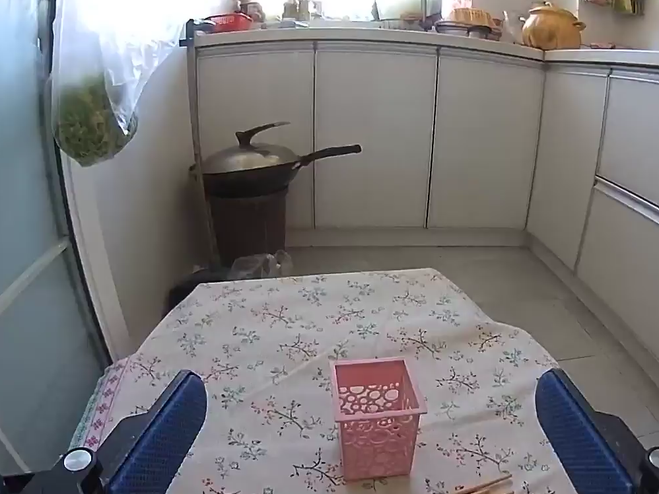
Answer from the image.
The width across the small pink lattice basket at pixel (x=385, y=440) works out to seventy-five millimetres.
Measured from the camera, the small pink lattice basket at pixel (x=385, y=440) is three hundred forty-four millimetres away.
